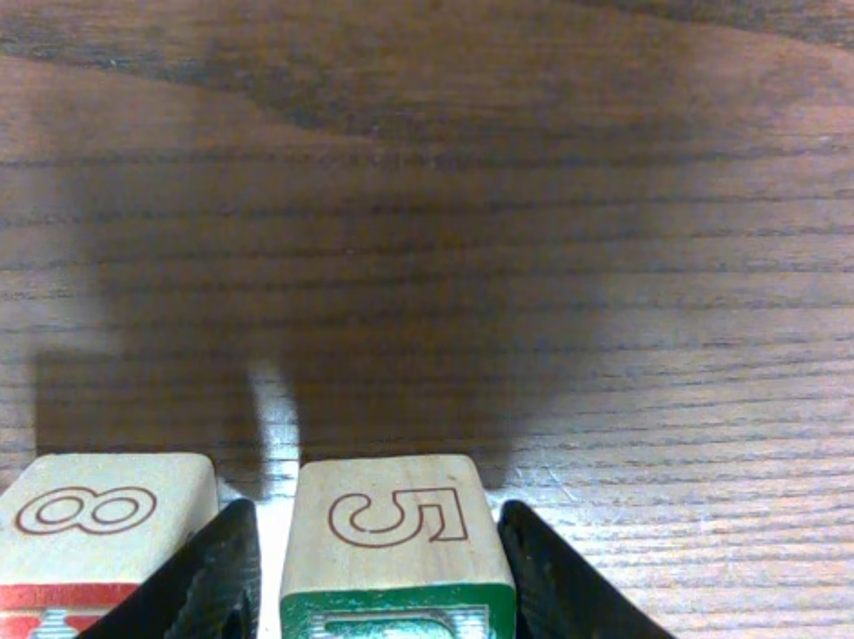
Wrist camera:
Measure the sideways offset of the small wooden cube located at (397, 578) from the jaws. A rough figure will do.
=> Right by 4 mm.
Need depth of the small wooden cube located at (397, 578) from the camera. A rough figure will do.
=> 74 mm.
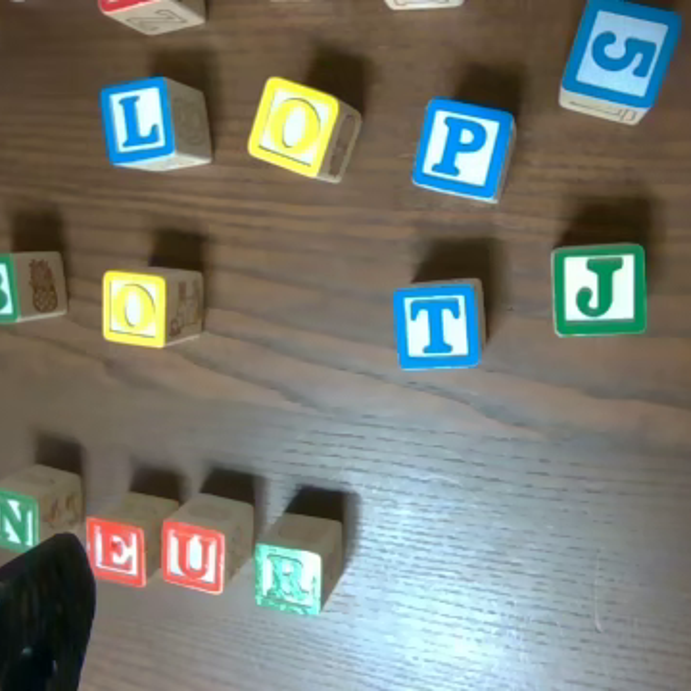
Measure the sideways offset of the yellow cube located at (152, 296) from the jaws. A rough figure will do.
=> Left by 97 mm.
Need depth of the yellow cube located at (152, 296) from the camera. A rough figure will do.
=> 255 mm.
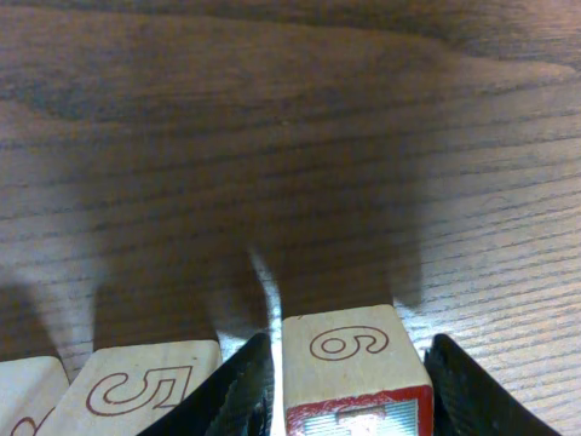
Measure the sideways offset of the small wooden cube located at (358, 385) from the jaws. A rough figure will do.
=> Right by 3 mm.
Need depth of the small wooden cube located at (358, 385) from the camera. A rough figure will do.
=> 77 mm.
